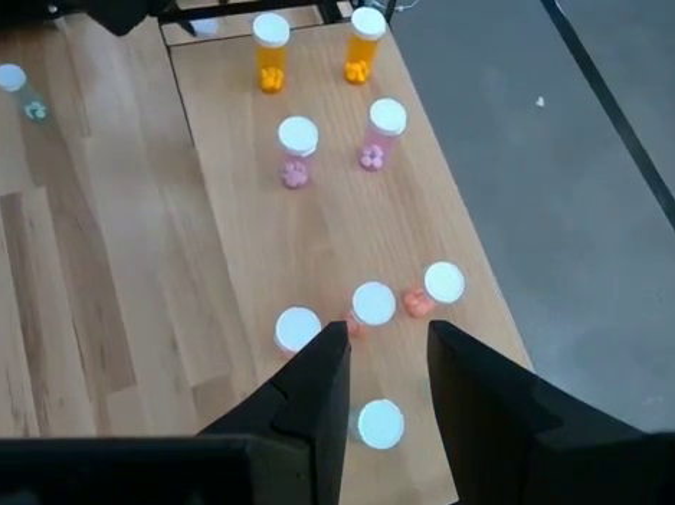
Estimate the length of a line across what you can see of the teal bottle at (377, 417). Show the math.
True span ≈ 2.6 cm
Opposite edges: (377, 400), (377, 449)
Span in pixels = 449 − 400 = 49 px
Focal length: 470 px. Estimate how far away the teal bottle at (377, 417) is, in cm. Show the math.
Depth = focal length × true span / span in pixels = 470 × 2.6 / 49 = 24.9 cm
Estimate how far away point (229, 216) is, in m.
0.35
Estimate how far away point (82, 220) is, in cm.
47.6
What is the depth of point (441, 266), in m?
0.29
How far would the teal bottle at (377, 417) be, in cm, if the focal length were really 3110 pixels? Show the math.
Depth = focal length × true span / span in pixels = 3110 × 2.6 / 49 = 165.0 cm
